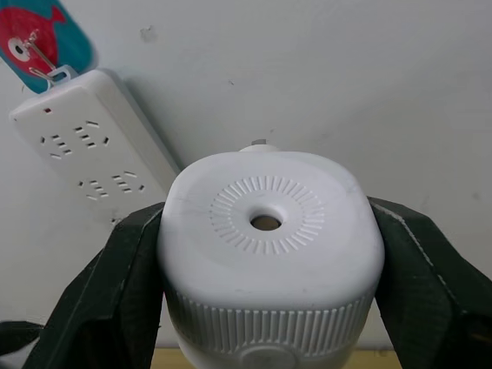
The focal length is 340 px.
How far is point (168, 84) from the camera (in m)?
0.23
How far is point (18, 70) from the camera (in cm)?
24.3
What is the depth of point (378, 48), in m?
0.18
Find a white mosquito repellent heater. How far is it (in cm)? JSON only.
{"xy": [272, 245], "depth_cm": 8.1}
